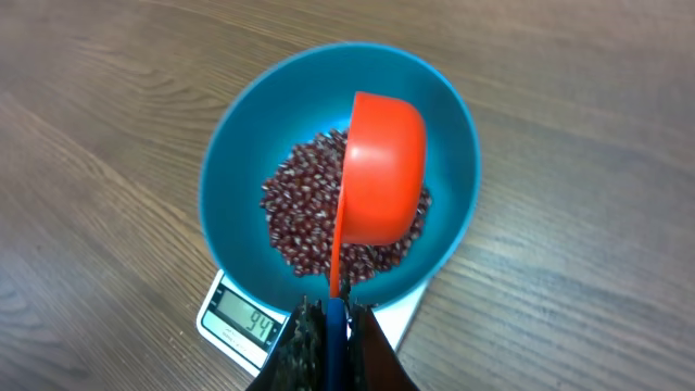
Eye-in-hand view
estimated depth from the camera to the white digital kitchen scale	279 millimetres
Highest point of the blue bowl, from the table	104 millimetres
